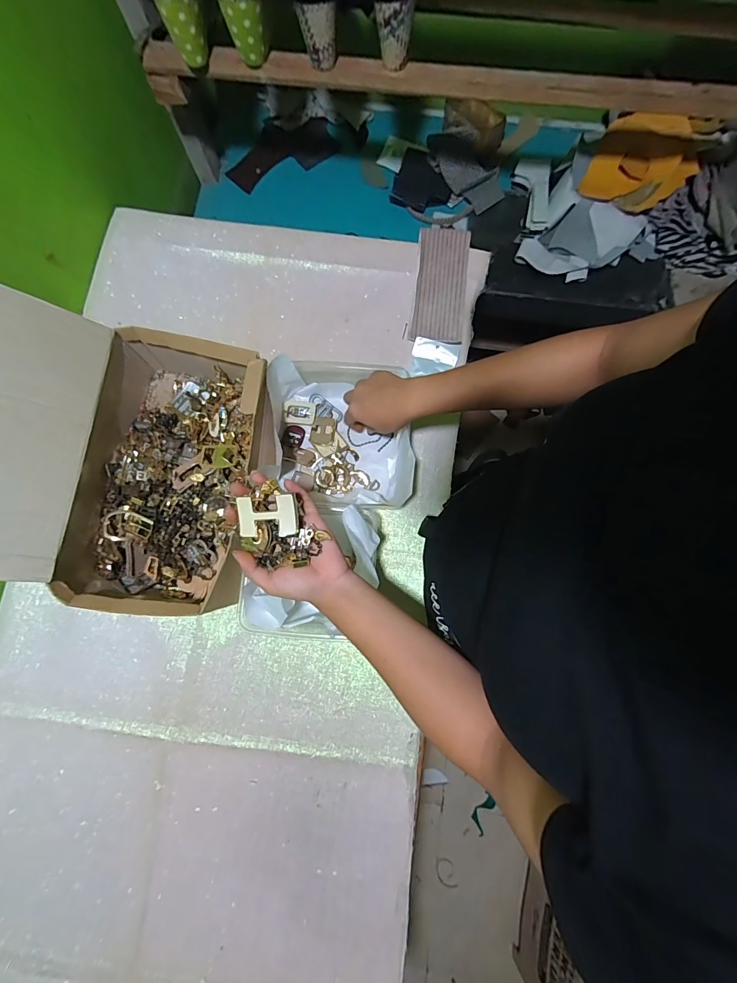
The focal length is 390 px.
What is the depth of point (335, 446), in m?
0.49
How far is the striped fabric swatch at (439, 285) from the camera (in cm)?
60.1
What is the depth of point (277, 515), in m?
0.38
